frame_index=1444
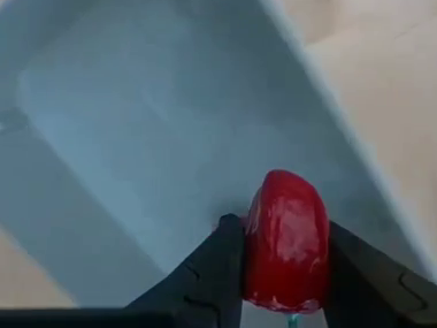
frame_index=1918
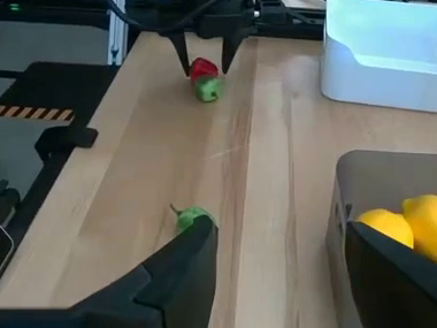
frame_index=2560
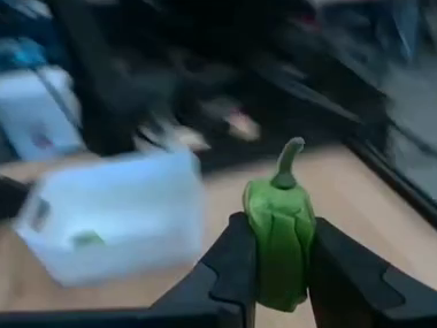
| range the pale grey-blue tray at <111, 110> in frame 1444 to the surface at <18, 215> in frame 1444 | 8.9 cm |
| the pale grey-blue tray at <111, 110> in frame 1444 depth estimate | 19.1 cm |
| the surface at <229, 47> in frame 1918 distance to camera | 45.9 cm |
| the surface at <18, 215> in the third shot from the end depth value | 22.2 cm |
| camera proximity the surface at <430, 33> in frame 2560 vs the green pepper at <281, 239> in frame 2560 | the green pepper at <281, 239> in frame 2560 |
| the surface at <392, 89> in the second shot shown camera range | 42.7 cm |
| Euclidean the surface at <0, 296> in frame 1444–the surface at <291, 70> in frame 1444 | 22.7 cm |
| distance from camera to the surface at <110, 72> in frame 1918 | 52.2 cm |
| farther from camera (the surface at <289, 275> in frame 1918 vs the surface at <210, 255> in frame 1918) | the surface at <289, 275> in frame 1918 |
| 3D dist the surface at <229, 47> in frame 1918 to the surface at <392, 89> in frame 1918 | 20.4 cm |
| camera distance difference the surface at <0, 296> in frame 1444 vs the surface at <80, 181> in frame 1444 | 3.9 cm |
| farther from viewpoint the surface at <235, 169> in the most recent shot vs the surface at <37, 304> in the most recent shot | the surface at <235, 169> in the most recent shot |
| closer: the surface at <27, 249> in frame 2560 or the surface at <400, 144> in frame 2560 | the surface at <27, 249> in frame 2560 |
